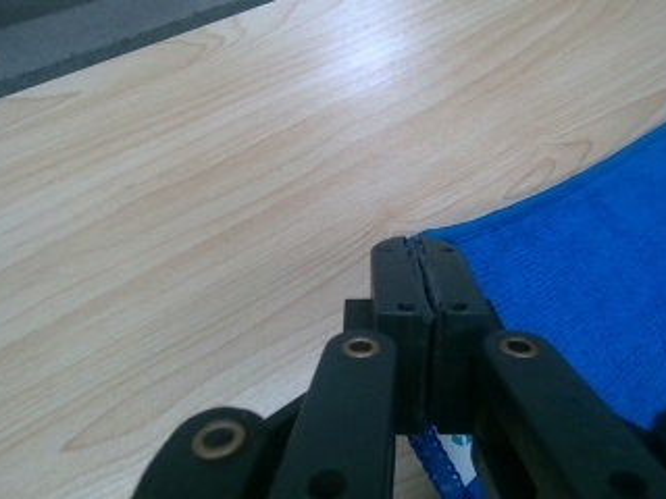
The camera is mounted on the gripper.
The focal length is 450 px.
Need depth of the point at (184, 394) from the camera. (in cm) 16.3 centimetres
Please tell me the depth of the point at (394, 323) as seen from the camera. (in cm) 8.1 centimetres
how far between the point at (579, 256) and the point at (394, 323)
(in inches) 5.4 inches
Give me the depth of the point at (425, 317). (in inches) 3.2 inches
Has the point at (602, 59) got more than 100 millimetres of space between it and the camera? Yes
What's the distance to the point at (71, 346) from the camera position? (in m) 0.173 metres
